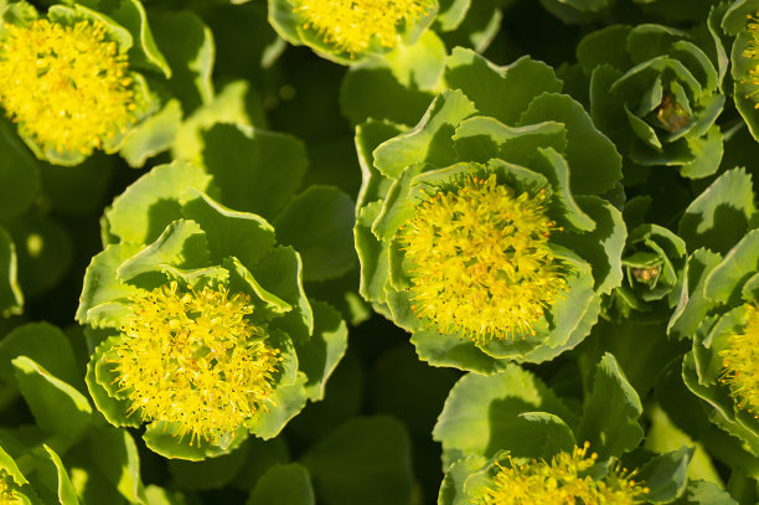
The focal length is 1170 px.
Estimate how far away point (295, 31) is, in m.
0.268
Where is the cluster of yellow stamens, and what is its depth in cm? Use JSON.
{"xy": [483, 259], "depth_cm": 23.0}
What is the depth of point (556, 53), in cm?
30.8
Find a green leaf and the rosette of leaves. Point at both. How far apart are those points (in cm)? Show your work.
Green leaf: pixel (499, 416), depth ≈ 25.9 cm
Rosette of leaves: pixel (489, 217), depth ≈ 22.9 cm
Difference across the image ≈ 4.3 cm
Depth difference = 25.9 − 22.9 = 3.0 cm
Straight-line distance = √(difference across the image² + depth difference²) = √(4.3² + 3.0²) = 5.2 cm
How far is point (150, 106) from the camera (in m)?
0.277
